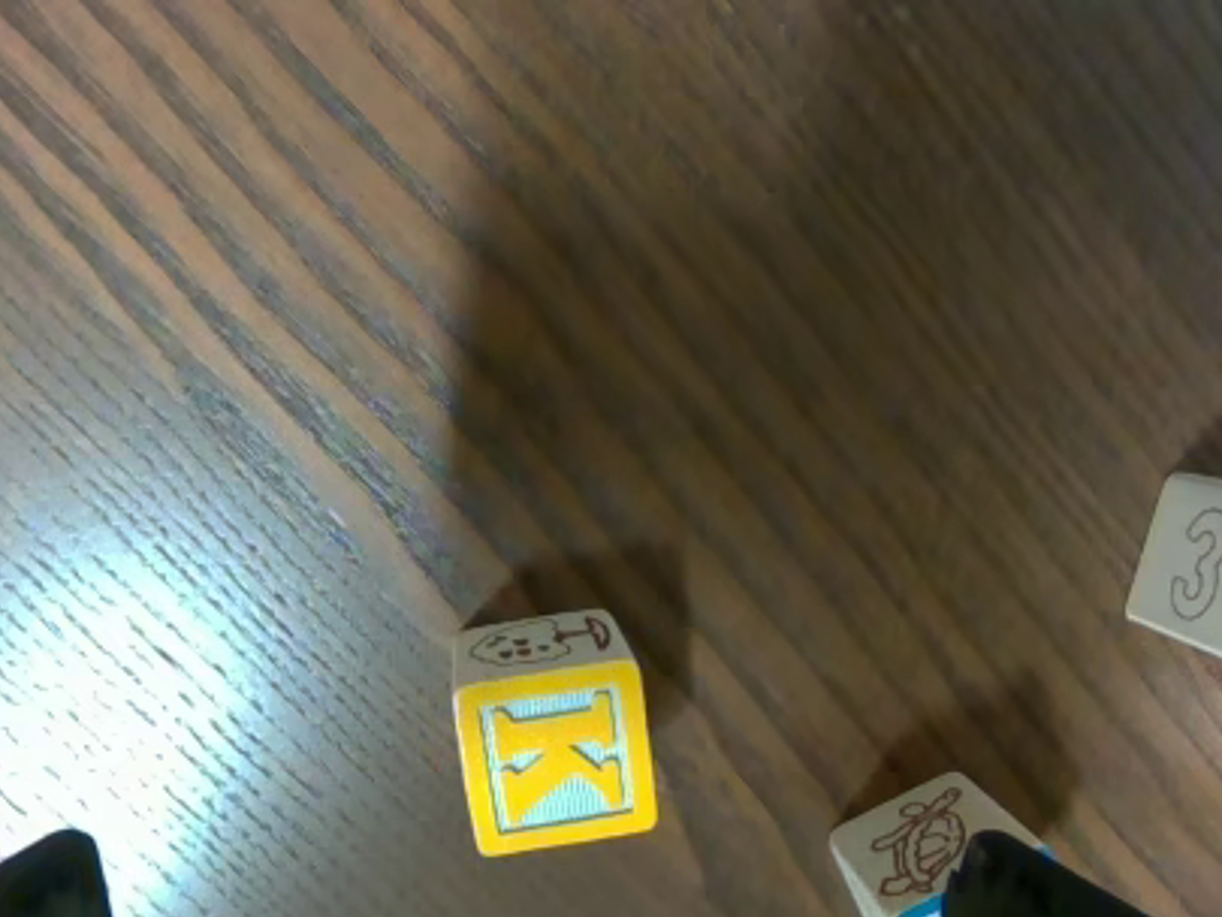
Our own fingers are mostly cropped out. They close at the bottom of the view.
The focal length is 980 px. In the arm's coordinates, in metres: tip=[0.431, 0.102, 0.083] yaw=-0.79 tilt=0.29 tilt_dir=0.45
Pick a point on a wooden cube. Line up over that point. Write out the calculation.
Wooden cube: pixel (550, 704)
Going straight down, the gripper lands at: (477, 692)
Error right in the picture ≈ 0.011 m
Error up in the picture ≈ -0.002 m
Picture right, in the arm's axes = (cos(yaw), sin(yaw)) = (cos(-0.79), sin(-0.79)) = (0.704, -0.710)
Picture up, in the arm's axes = (-sin(yaw), cos(yaw)) = (0.710, 0.704)
Move = error right * picture right + error up * picture up = 0.011 * (0.704, -0.710) + (-0.002) * (0.710, 0.704) = (0.006, -0.009) m
Target = tip + move = (0.431, 0.102) + (0.006, -0.009) = (0.437, 0.093) m
Length of the move = sqrt(0.006^2 + (-0.009)^2) = 0.011 m
Lined up already (within 0.02 m)? 0.011 < 0.02, so yes
